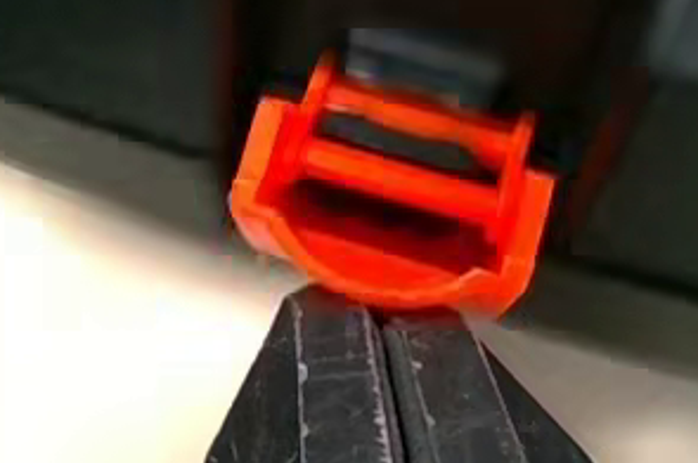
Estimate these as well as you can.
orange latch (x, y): [386, 187]
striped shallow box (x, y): striped shallow box not found
